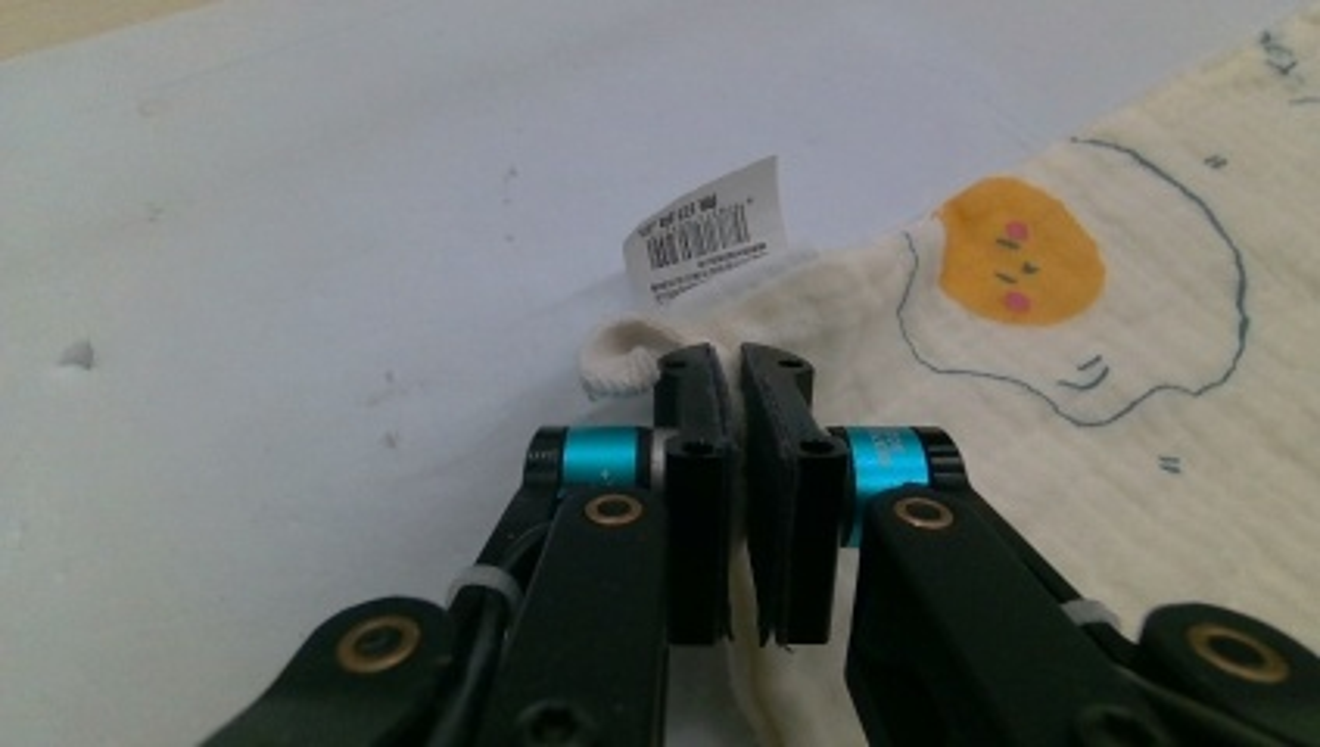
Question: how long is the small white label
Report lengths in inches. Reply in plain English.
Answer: Maybe 1.1 inches.

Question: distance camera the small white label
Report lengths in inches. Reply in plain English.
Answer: Somewhere near 4.4 inches.

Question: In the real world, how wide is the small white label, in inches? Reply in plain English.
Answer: About 0.5 inches across.

